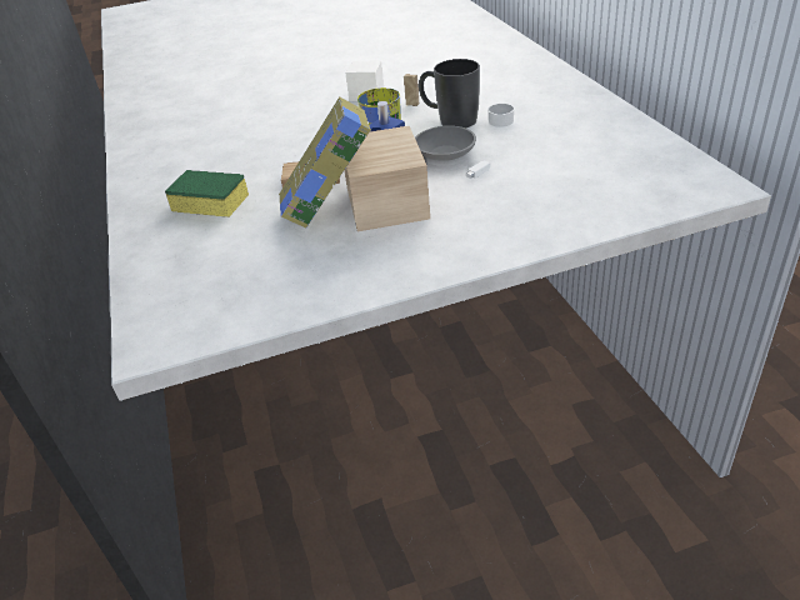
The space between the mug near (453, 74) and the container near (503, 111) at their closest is 1.6 cm.
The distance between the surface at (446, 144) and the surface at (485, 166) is 11.0 cm.
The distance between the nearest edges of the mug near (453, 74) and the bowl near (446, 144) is 3.5 cm.
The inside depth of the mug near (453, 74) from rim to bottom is 9.3 cm.
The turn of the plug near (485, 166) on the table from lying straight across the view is 45 deg.
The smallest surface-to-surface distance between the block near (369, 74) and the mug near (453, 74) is 11.0 cm.
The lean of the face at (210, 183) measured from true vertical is 90 deg.
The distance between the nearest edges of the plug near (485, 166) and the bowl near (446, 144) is 2.8 cm.
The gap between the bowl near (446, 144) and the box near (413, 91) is 14.7 cm.
